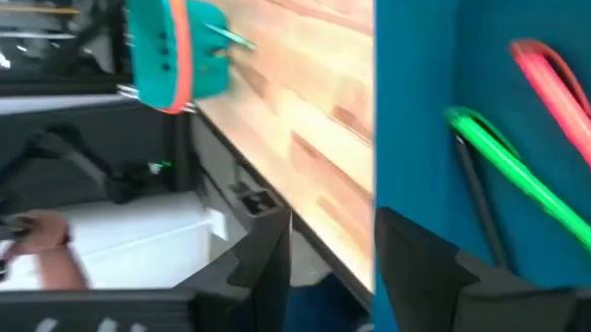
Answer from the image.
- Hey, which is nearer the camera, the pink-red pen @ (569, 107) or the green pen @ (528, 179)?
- the pink-red pen
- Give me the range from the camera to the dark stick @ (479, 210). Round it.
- approx. 0.22 m
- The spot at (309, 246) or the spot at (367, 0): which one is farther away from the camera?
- the spot at (309, 246)
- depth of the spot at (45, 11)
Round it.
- approx. 2.69 m
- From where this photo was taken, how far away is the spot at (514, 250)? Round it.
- approx. 0.21 m
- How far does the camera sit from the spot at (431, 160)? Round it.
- approx. 0.24 m
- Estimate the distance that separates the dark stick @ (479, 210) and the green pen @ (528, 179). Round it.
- approx. 0.04 m
